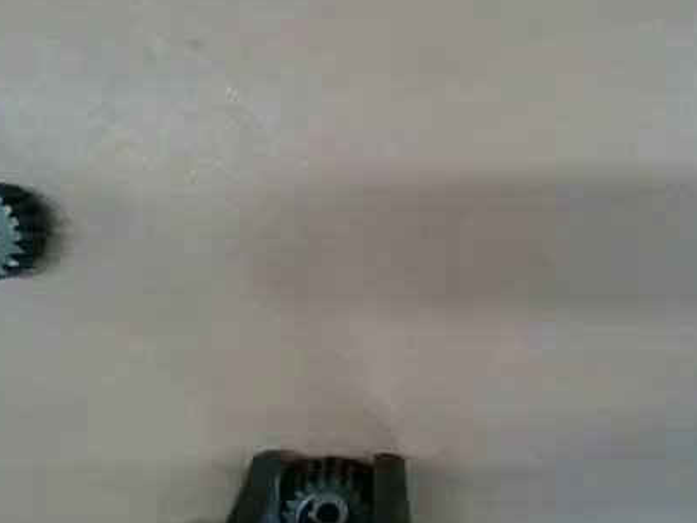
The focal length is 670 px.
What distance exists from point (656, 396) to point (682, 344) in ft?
0.043

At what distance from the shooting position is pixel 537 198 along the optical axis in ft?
0.477

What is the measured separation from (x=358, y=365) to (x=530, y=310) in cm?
4.1

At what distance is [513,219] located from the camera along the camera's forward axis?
14.6cm

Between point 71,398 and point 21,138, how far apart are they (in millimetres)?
61

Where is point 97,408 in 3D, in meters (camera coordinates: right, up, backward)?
(-0.060, -0.035, -0.159)

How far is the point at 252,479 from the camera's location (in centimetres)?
13.7

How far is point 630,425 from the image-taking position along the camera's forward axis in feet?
0.491

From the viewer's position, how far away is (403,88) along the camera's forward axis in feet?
0.476

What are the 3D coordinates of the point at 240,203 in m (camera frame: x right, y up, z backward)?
(-0.024, 0.013, -0.151)

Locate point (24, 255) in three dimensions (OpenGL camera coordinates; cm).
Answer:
(-7.1, 0.1, -14.9)

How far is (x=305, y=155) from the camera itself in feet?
0.487

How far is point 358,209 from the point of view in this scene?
149mm

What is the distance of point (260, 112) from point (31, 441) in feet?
0.316

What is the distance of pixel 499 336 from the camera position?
0.150 metres

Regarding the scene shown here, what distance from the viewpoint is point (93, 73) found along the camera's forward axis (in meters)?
0.150

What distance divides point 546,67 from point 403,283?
2.19 inches
